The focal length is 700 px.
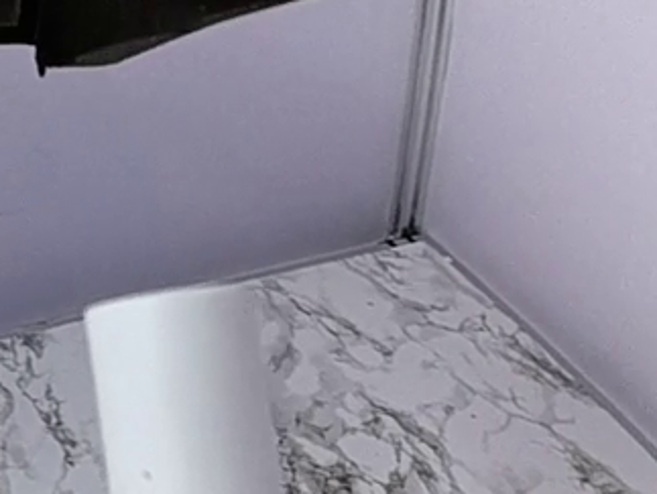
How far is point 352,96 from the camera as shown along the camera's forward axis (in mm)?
788

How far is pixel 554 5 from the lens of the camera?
0.65m

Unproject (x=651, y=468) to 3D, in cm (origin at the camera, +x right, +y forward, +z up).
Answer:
(29.9, 57.2, -18.7)

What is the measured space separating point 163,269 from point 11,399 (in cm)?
24.5

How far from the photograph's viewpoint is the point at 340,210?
0.86 meters

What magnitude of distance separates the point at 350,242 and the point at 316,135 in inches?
6.33

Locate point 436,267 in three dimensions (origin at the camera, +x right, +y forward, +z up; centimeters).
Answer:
(12.6, 81.5, -2.2)

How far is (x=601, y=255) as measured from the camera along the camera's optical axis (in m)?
0.66

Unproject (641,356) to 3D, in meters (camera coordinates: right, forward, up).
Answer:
(0.302, 0.625, -0.095)

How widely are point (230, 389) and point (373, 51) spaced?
2.472 ft

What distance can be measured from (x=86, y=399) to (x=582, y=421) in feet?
1.49

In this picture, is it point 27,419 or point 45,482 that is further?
point 27,419

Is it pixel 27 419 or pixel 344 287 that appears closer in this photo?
pixel 27 419

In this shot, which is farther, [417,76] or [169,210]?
[417,76]

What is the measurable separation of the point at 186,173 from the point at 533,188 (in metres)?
0.36

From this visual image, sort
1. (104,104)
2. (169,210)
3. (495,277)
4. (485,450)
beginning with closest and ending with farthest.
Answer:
(485,450) < (104,104) < (169,210) < (495,277)

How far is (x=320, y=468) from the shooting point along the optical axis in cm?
53.9

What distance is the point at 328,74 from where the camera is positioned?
2.491 feet

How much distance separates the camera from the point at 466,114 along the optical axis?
2.604ft

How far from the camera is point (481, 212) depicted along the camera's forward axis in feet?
2.64

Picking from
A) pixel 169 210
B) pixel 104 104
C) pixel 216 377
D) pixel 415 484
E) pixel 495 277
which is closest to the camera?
pixel 216 377

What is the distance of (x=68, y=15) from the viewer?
13.2cm

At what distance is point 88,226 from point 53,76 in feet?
0.54
